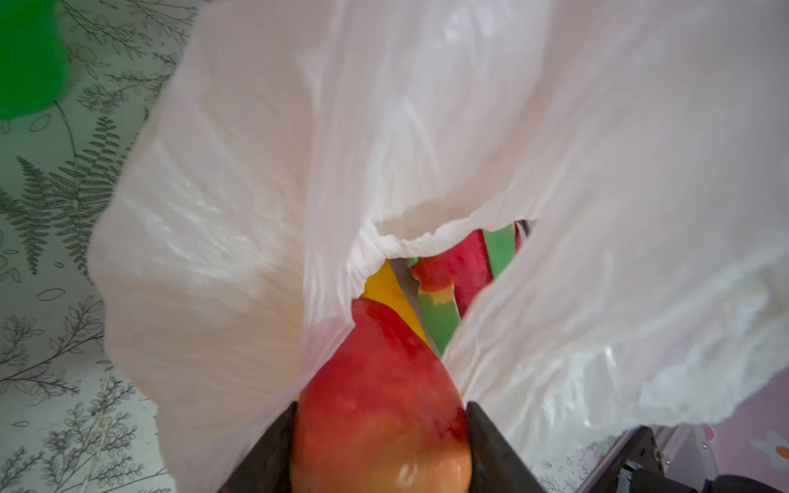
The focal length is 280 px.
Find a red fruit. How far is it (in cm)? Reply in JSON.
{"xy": [382, 432], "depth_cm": 7.0}
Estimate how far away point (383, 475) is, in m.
0.066
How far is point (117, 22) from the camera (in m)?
0.182
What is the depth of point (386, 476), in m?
0.066
